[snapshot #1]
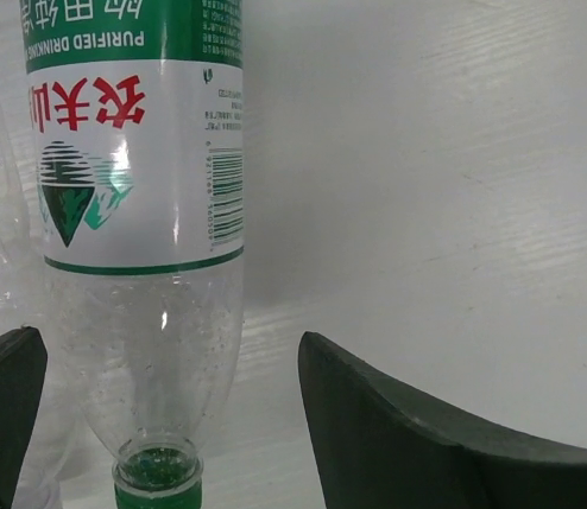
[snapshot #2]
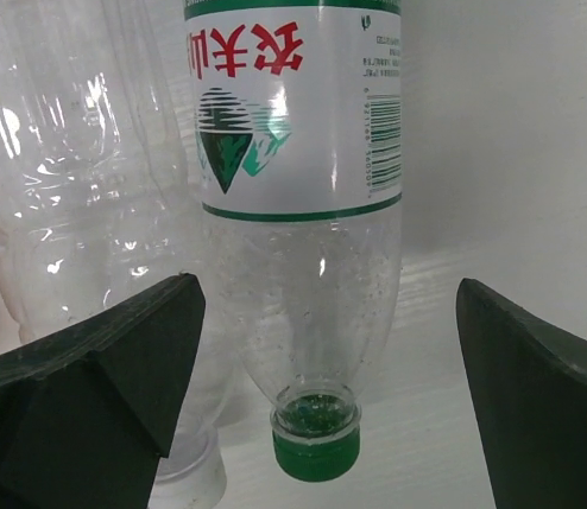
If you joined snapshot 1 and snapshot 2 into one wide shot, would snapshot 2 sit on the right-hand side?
no

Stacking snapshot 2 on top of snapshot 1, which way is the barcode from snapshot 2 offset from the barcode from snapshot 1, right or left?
right

